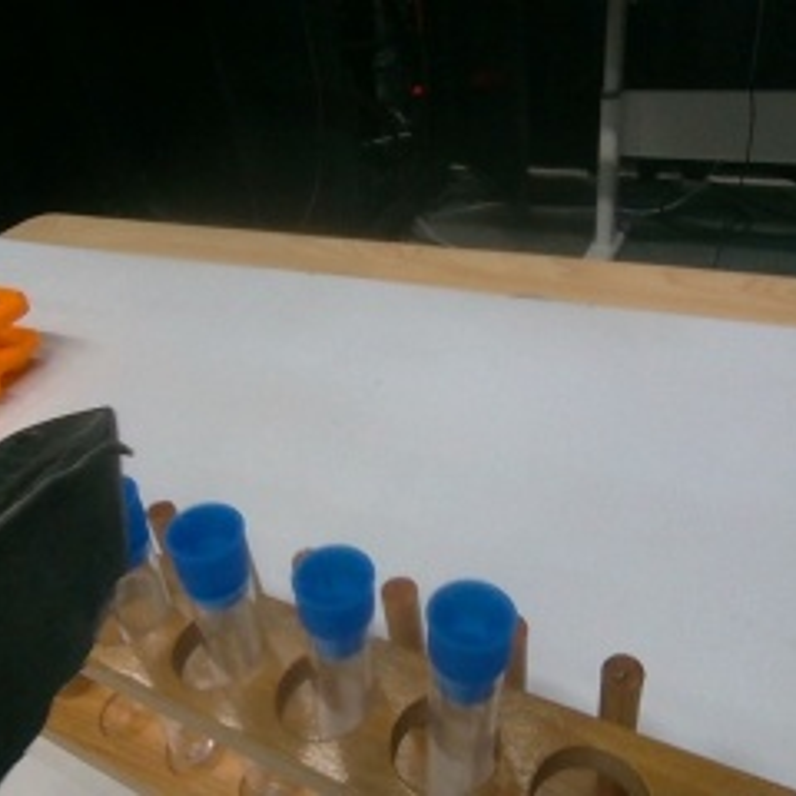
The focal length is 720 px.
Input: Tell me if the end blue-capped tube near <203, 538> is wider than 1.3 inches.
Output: no
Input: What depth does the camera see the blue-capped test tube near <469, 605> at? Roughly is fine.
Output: 0.13 metres
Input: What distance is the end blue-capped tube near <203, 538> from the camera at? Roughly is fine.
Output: 0.15 metres
